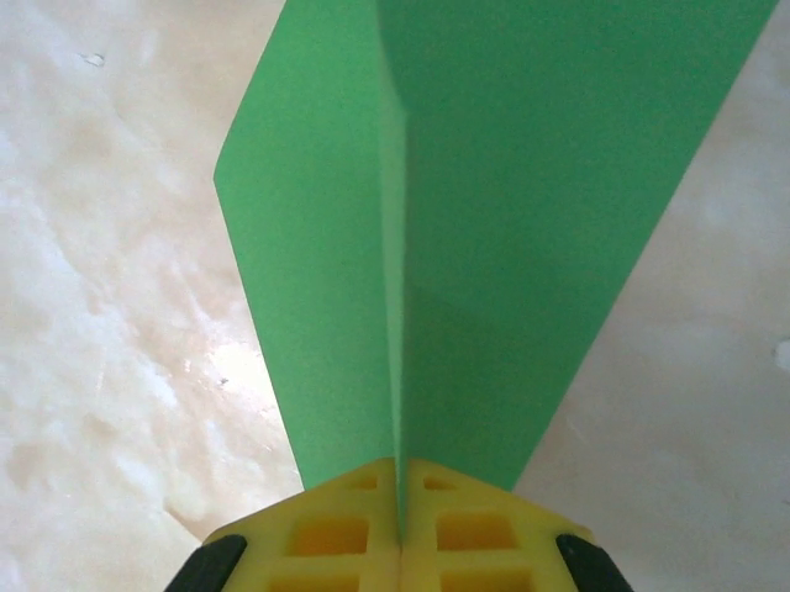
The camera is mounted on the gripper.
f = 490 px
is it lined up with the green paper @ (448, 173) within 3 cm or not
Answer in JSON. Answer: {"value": false}
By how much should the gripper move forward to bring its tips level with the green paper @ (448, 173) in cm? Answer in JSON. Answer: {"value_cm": 3.7}
